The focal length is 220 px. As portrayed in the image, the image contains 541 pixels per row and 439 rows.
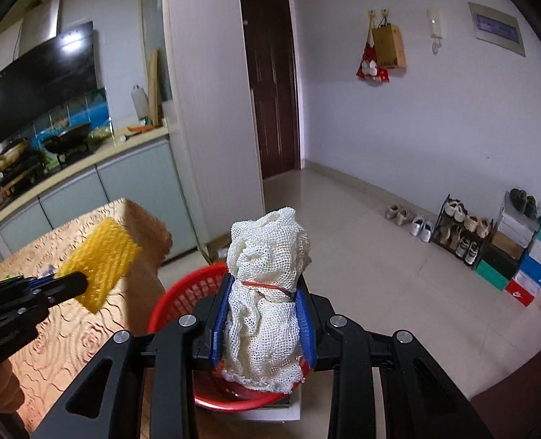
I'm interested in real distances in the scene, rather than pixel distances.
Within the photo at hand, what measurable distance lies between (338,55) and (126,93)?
5.342 feet

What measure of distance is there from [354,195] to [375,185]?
0.211 meters

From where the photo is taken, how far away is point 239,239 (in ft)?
0.350

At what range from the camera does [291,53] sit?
1.663 metres

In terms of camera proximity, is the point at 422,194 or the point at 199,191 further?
the point at 422,194

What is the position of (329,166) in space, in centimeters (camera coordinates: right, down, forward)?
(58.0, -52.1, 210.4)

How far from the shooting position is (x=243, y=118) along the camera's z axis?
32.99 inches

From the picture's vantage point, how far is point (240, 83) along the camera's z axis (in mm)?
756

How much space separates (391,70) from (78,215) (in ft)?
6.879

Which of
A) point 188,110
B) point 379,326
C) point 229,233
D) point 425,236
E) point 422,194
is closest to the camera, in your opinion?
point 188,110

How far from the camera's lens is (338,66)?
146.6 centimetres

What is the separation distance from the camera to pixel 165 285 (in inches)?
43.89

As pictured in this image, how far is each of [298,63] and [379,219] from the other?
161.2 cm

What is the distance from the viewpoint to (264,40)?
4.844 feet

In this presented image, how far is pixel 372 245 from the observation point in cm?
125.5

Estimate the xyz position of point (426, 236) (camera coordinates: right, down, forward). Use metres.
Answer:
(1.042, 0.104, 1.213)

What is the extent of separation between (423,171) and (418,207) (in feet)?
0.948

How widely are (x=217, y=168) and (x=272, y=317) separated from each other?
0.853 metres

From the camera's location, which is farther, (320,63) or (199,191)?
(320,63)

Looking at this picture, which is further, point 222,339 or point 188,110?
point 188,110

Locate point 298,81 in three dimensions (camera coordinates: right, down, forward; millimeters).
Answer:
(284, -1347, 1854)

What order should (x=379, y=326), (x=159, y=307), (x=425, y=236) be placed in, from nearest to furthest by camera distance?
1. (x=159, y=307)
2. (x=379, y=326)
3. (x=425, y=236)

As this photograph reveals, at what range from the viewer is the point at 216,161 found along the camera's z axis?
85.9cm
